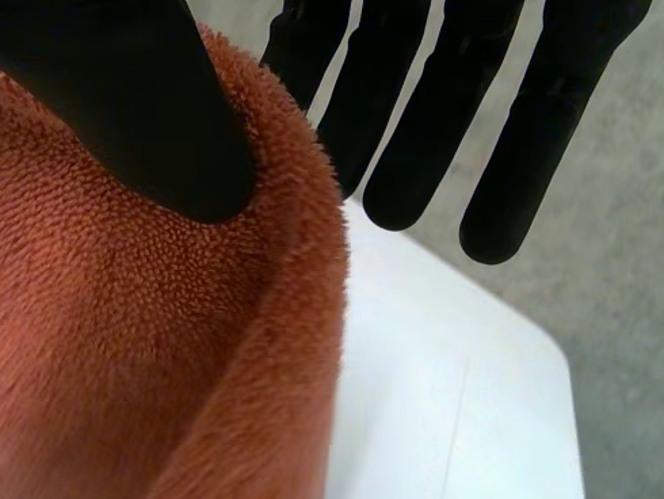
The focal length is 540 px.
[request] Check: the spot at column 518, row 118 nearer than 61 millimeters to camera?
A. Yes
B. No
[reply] B
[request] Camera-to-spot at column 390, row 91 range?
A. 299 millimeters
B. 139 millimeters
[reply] B
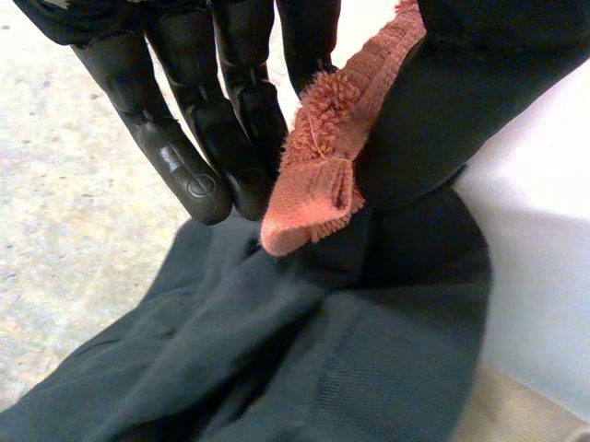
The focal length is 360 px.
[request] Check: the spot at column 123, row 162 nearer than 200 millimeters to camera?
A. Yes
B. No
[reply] B
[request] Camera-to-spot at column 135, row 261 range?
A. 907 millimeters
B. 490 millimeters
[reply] B
